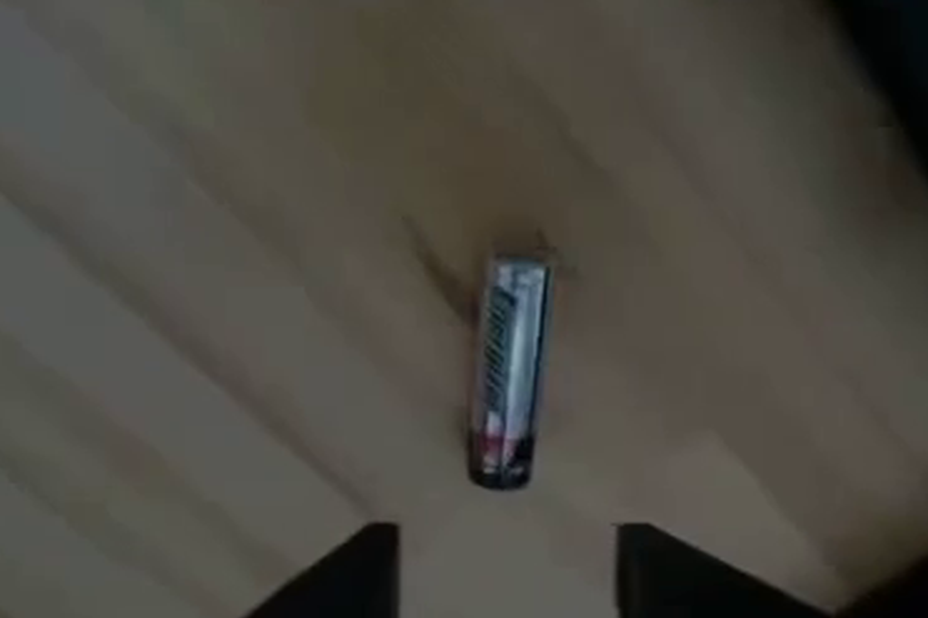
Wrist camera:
Quick one: depth of the silvery battery?
Options: 6.6 inches | 12.4 inches
6.6 inches
What would you say the width of the silvery battery is?
0.5 inches
